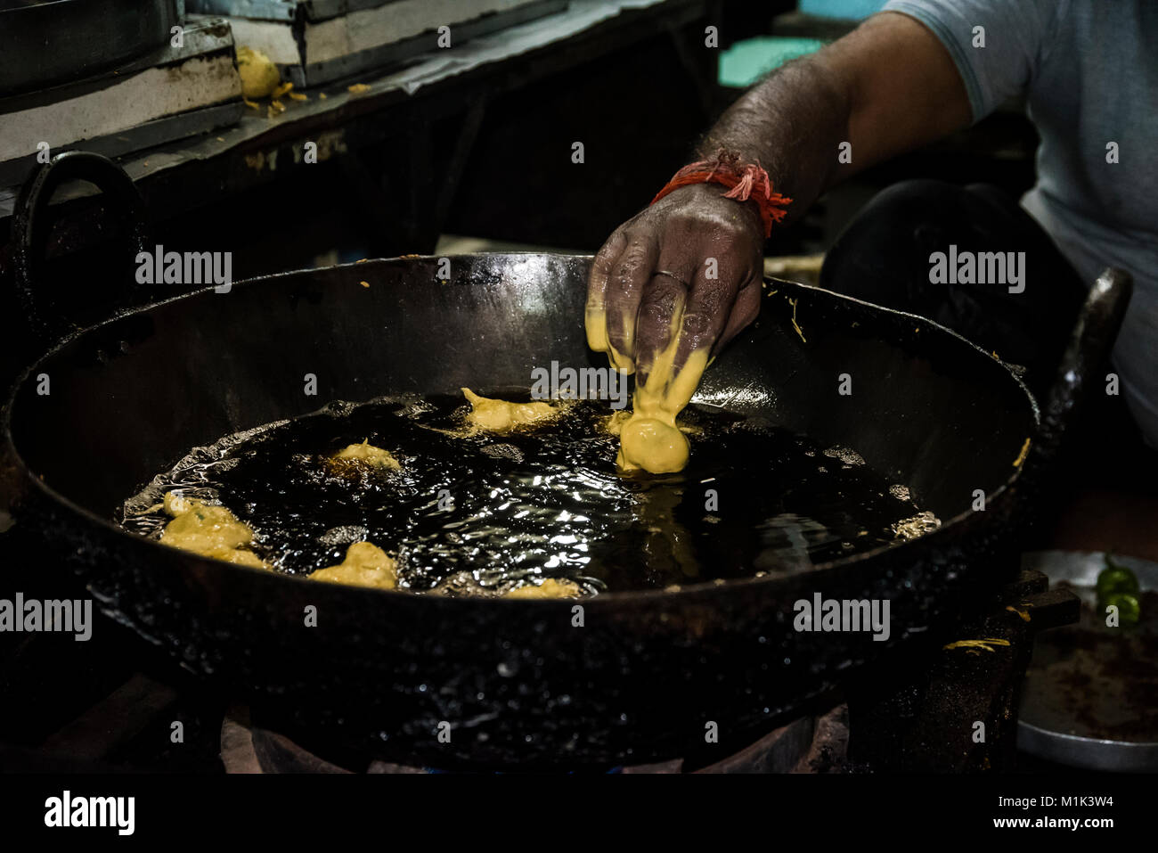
How distant is the pan handle at 1080,367 from the red sacred thread bracelet at 736,184 in centimeters? A rough figure will do.
35
How distant is point 957,286 from point 422,217 in centimeters? A rough figure will do.
51
How distant is point 1088,650 from point 875,405 in centimeters? A rough figure will do.
37
camera to the pan handle at 1080,367 distance pls
(Unit: centimeters) A rough figure will do.
75
